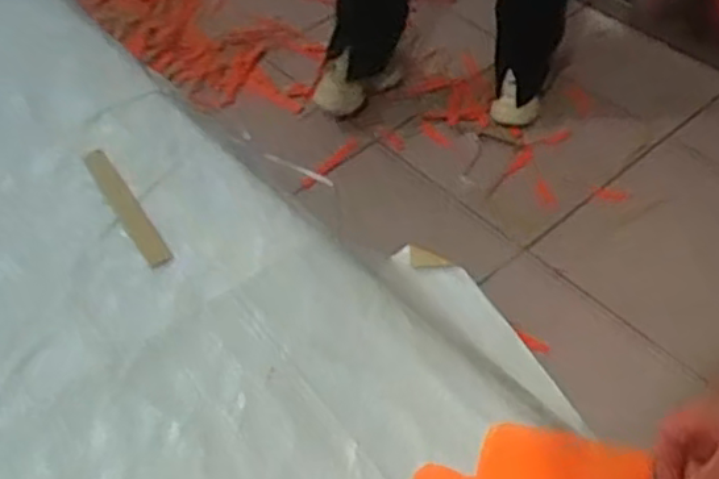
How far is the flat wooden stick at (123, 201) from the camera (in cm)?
71.1
